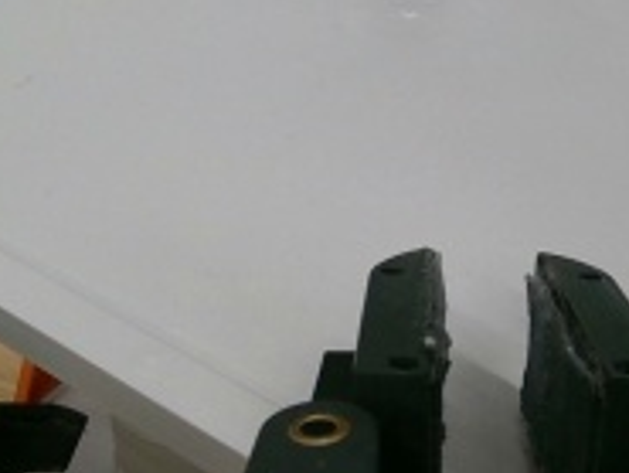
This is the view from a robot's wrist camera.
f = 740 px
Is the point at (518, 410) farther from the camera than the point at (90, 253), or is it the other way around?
The point at (90, 253)
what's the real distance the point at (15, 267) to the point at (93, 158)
Approx. 36 mm
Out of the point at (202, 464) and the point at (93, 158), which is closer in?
The point at (202, 464)
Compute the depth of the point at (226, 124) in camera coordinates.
Approx. 169 mm
